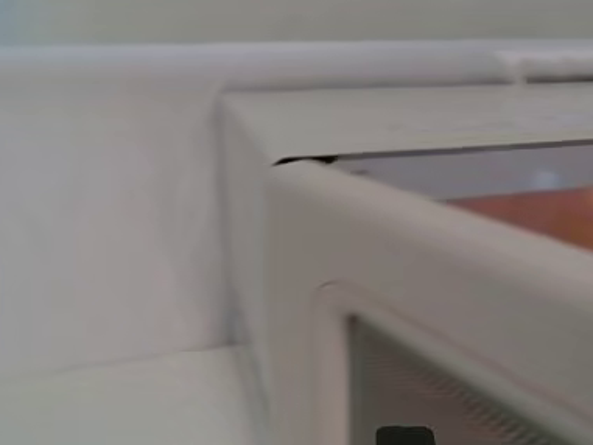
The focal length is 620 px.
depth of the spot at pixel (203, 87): 0.560 metres
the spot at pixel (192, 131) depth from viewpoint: 0.572 metres
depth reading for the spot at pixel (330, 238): 0.260 metres
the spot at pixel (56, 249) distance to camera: 0.581 metres
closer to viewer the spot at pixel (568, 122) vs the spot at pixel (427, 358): The spot at pixel (427, 358)
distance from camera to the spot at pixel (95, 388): 0.585 metres
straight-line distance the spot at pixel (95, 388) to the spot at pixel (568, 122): 0.465 metres
